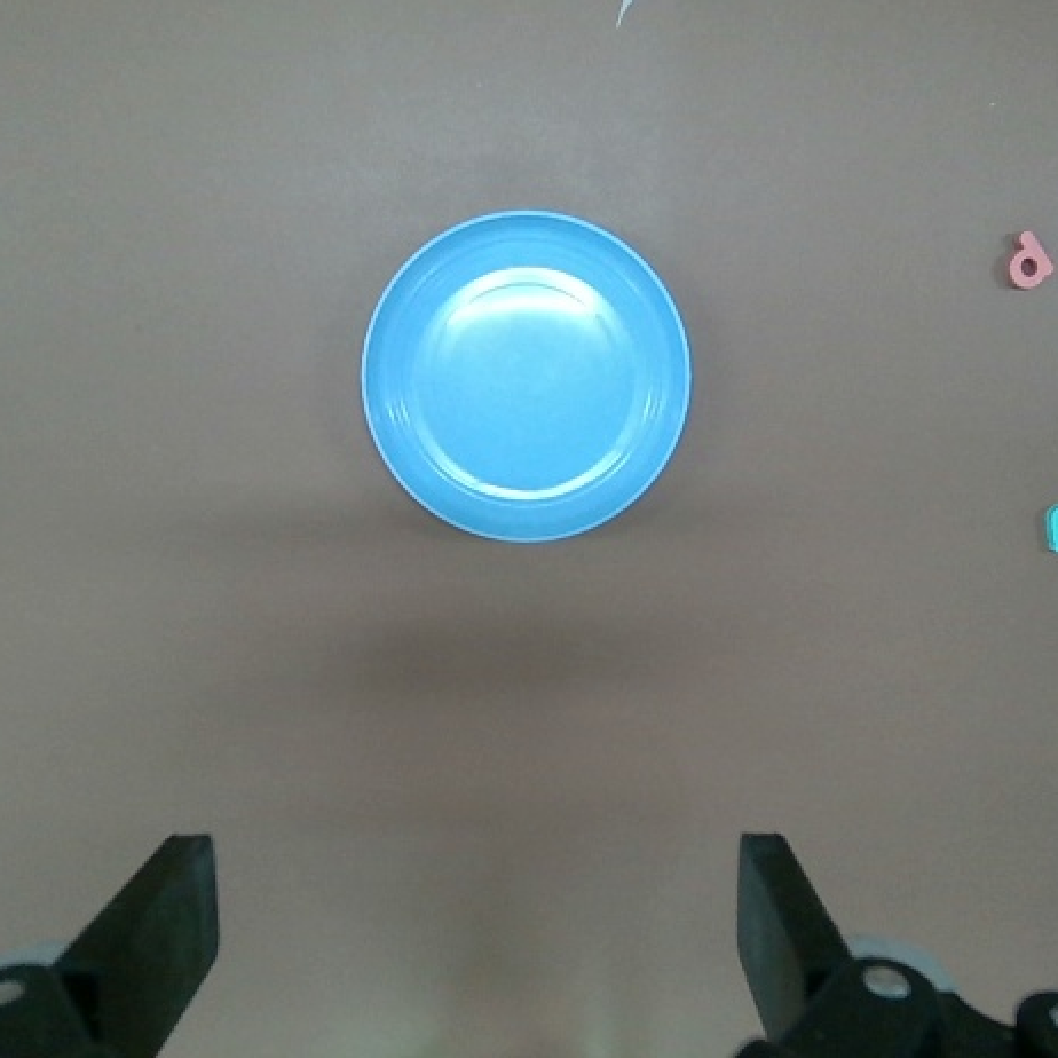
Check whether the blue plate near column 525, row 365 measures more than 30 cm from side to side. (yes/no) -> no
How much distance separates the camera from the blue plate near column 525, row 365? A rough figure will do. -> 0.55 m
